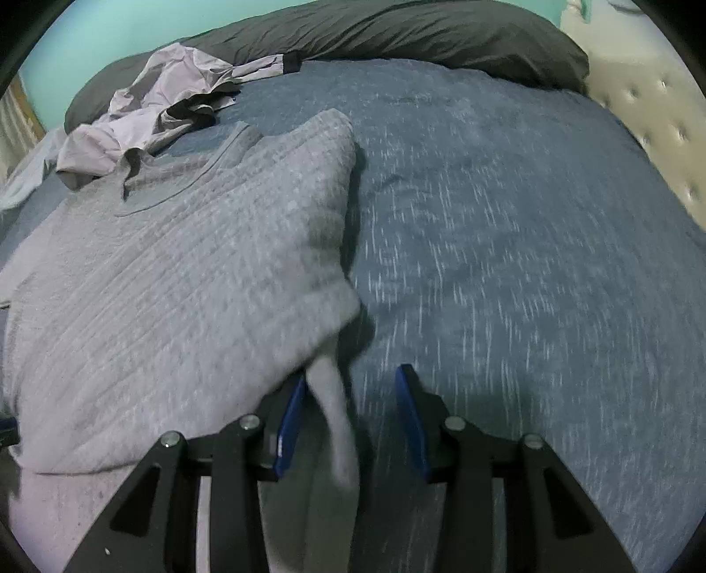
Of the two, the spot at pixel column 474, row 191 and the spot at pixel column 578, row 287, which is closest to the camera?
the spot at pixel column 578, row 287
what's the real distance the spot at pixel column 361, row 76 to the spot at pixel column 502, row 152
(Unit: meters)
0.32 meters
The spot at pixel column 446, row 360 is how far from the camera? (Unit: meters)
0.13 meters
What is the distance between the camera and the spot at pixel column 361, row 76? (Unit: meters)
0.37 meters
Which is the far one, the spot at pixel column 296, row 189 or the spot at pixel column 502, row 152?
the spot at pixel column 502, row 152
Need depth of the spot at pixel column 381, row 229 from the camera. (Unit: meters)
0.17 meters
